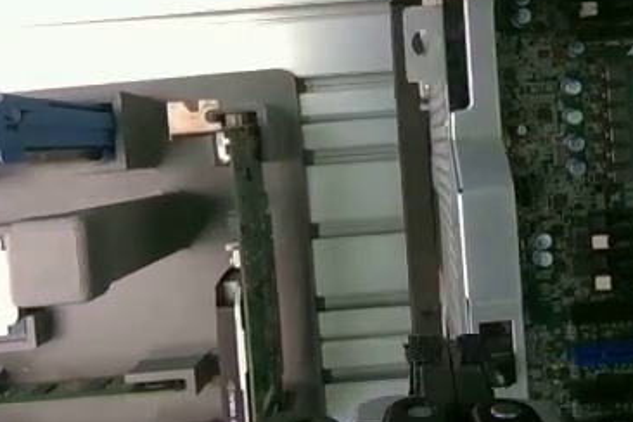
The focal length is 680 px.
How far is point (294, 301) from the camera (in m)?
0.364
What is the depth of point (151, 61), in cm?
36.8
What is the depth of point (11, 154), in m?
0.242
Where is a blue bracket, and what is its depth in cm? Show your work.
Position in the image: (6, 127)
Endpoints: (19, 97), (19, 161)
Span in pixels = 161 - 97 = 64 px
Physical span ≈ 2.4 cm
Depth = focal length * physical span / span in pixels = 680 * 2.4 / 64 = 25.5 cm
